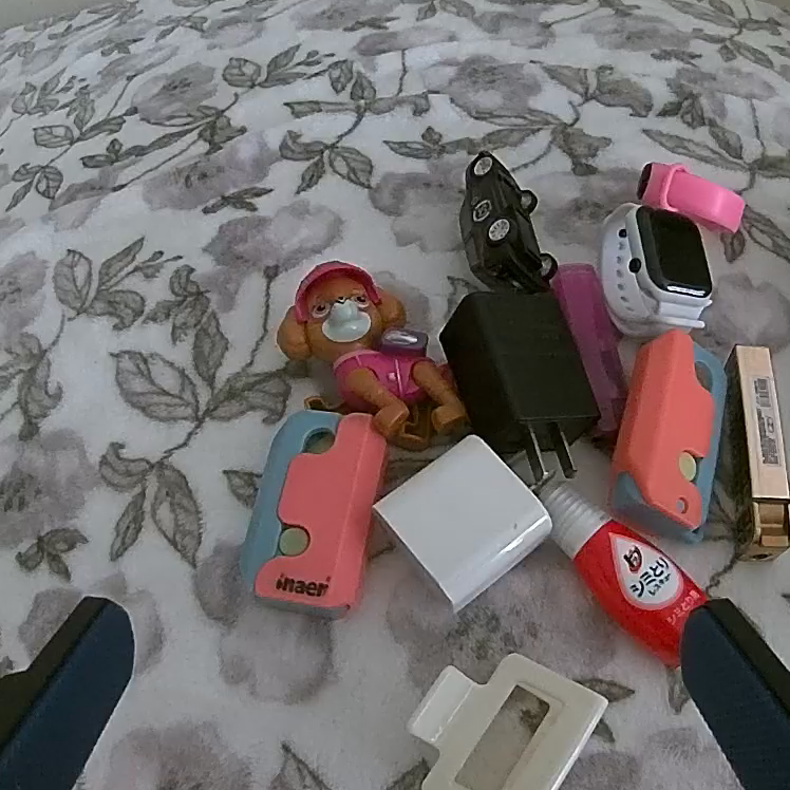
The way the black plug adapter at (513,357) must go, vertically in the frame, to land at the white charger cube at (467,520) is down.
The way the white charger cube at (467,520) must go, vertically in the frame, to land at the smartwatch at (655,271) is up.
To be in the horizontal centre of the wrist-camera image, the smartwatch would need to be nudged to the left.
